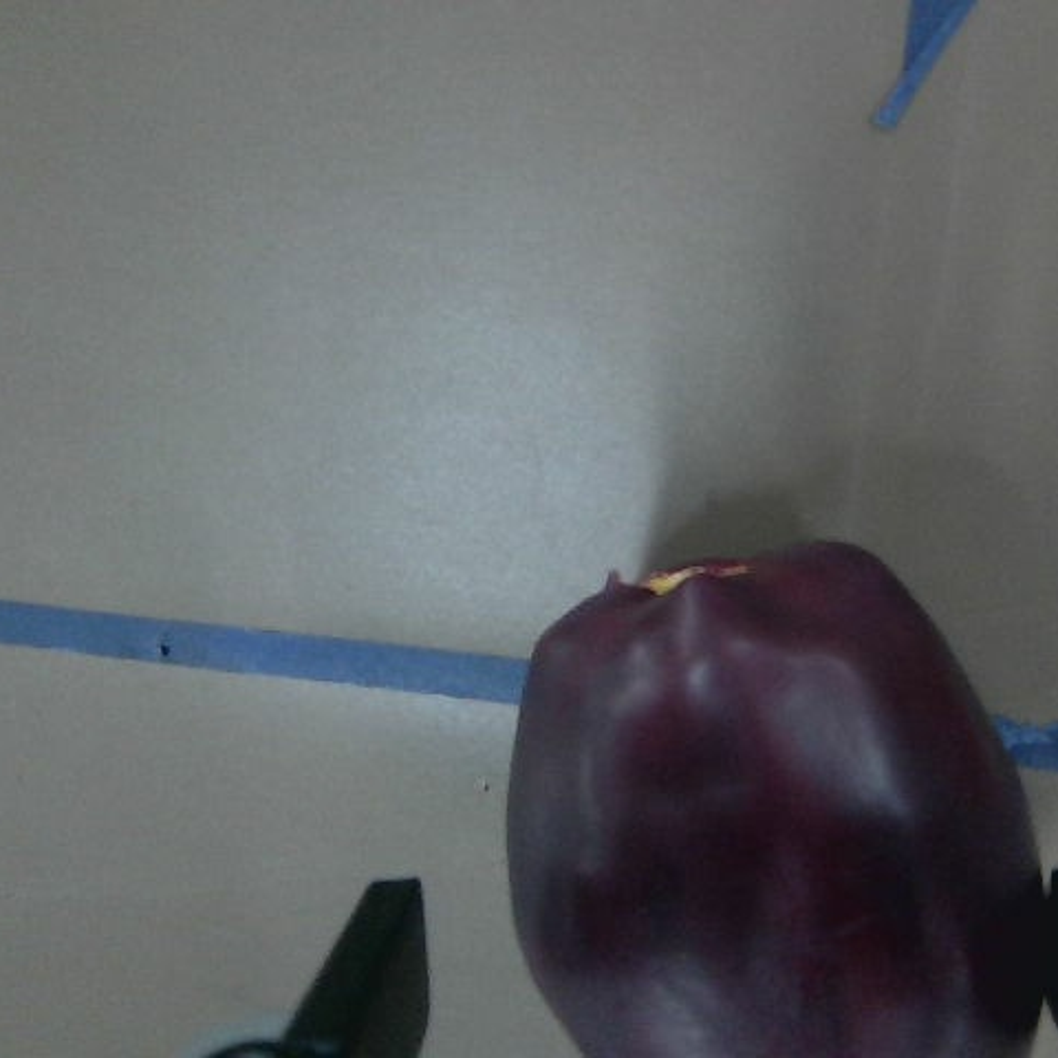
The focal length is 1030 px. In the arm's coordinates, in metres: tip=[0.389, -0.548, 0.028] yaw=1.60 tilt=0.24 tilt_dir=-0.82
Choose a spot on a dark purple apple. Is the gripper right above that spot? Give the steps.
Dark purple apple: pixel (774, 849)
Going straight down, the gripper lands at: (750, 788)
Gap right in the image ≈ 0.009 m
Gap up in the image ≈ 0.028 m (as if seen from straight overhead; perspective puts the point's pixel below the landing spot)
Image right, in the arm's axes = (cos(yaw), sin(yaw)) = (cos(1.60), sin(1.60)) = (-0.029, 1.000)
Image up, in the arm's axes = (-sin(yaw), cos(yaw)) = (-1.000, -0.029)
Move = gap right · image right + gap up · image up = 0.009 · (-0.029, 1.000) + 0.028 · (-1.000, -0.029) = (-0.028, 0.008) m
Goal = tip + move = (0.389, -0.548) + (-0.028, 0.008) = (0.361, -0.540) m
Length of the move = √((-0.028)² + 0.008²) = 0.029 m
Lined up (within 0.02 m)? 0.029 ≥ 0.02, so no
